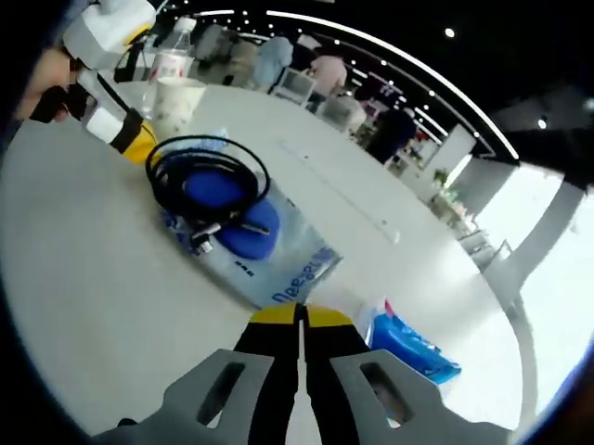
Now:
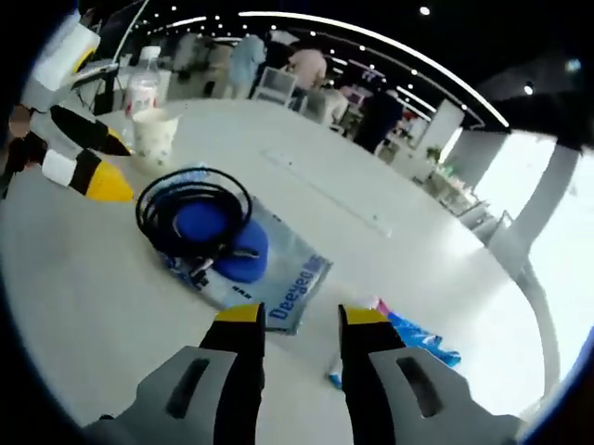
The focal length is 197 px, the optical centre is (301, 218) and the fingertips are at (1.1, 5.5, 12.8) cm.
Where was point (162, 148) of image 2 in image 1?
[182, 116]
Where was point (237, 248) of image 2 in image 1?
[248, 222]
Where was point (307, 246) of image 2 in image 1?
[319, 236]
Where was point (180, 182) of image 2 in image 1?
[196, 147]
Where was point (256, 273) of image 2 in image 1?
[263, 252]
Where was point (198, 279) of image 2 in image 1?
[198, 243]
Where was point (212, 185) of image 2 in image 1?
[229, 157]
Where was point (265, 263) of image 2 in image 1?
[274, 244]
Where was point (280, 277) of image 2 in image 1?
[288, 261]
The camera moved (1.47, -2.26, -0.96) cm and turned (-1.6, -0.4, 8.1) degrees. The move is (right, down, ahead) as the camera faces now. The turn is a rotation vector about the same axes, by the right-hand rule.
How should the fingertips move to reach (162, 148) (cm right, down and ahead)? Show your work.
Same point in image 1: (182, 116)
Lens distortion: too large to triangulate
Depth by eye ≈ 19.6 cm
Right of the camera ≈ -17.8 cm
Down from the camera ≈ -9.0 cm
Offset = (right, down, depth) − fingertips = (-17.8, -9.0, 19.6) − (1.1, 5.5, 12.8) = (-18.9, -14.5, 6.8) cm
Would closing now pinch that exact spot? no
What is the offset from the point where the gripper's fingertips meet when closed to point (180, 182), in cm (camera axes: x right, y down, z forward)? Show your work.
Same point in image 1: (196, 147)
Lens distortion: too large to triangulate
Depth by eye ≈ 19.5 cm
Right of the camera ≈ -14.0 cm
Down from the camera ≈ -4.3 cm
Offset = (right, down, depth) − fingertips = (-14.0, -4.3, 19.5) − (1.1, 5.5, 12.8) = (-15.1, -9.8, 6.7) cm
Would closing now pinch that exact spot? no
